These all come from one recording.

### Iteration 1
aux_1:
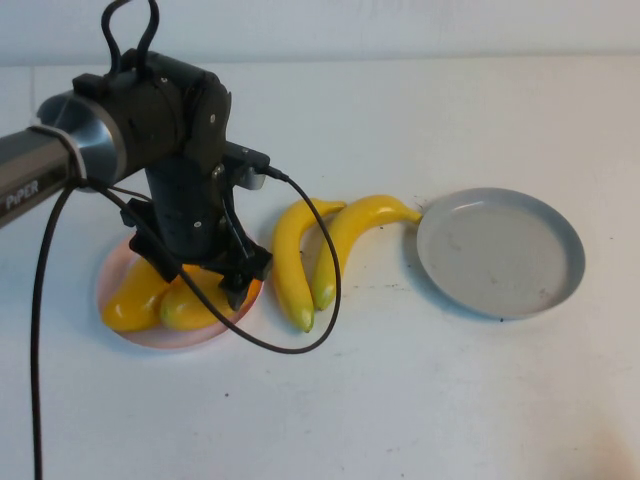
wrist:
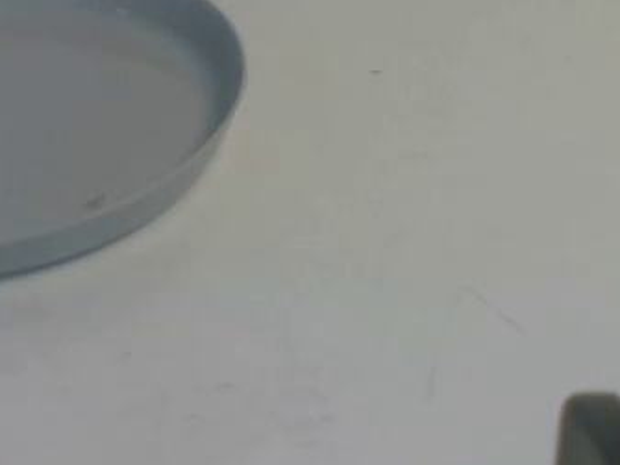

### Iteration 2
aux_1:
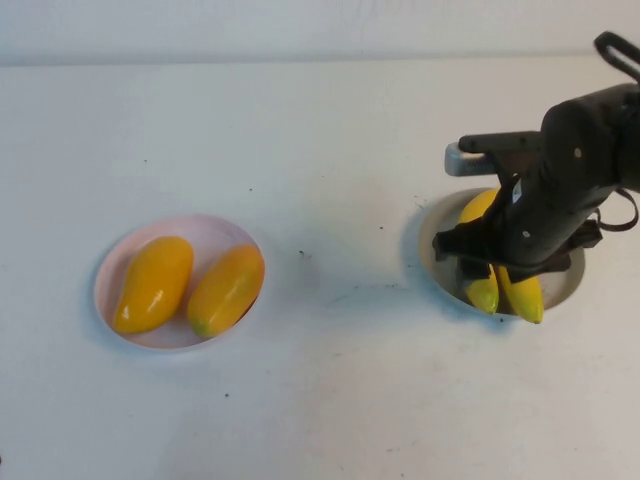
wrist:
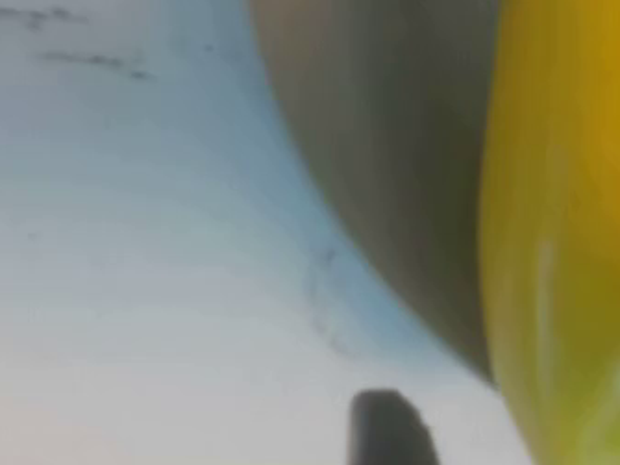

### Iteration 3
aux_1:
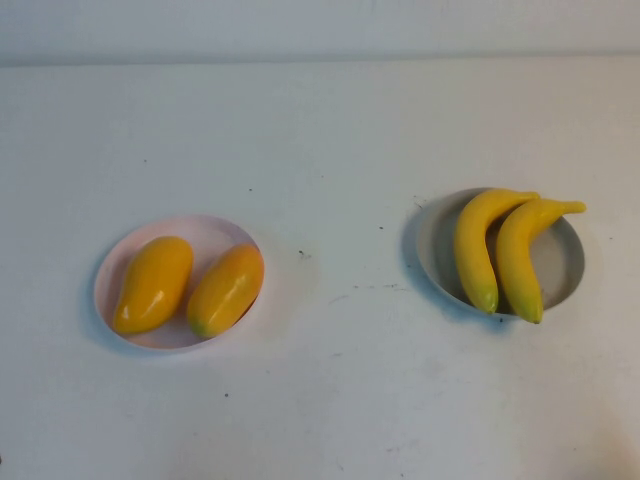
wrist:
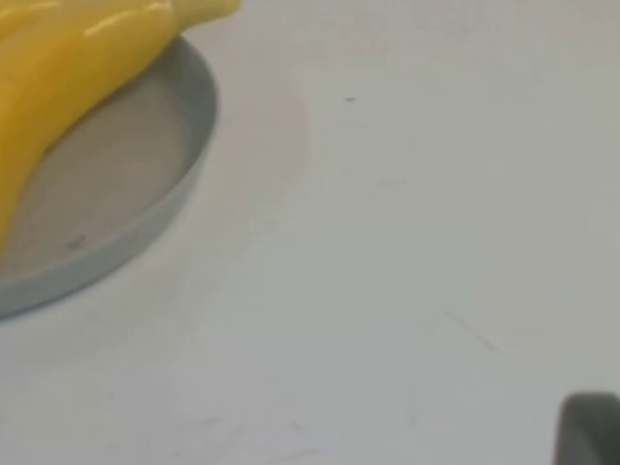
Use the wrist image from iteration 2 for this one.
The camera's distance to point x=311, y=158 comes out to 19.2 cm.
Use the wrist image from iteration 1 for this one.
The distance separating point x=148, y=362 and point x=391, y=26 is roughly 21.3 cm.
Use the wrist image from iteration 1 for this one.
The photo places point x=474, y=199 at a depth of 38.6 cm.
